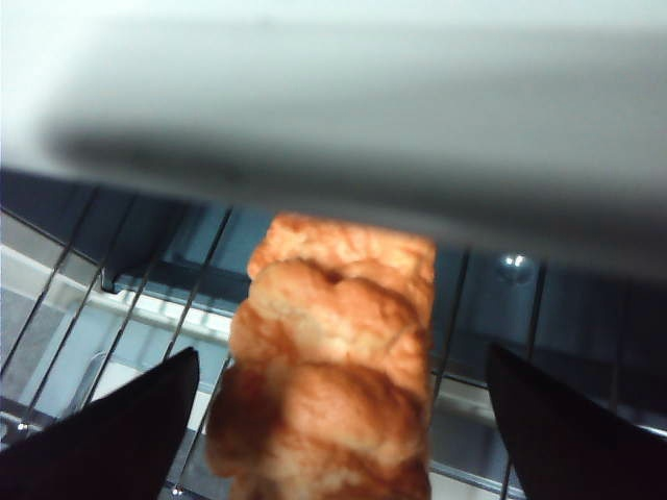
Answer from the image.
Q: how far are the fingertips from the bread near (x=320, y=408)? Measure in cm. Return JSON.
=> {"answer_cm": 2.5}
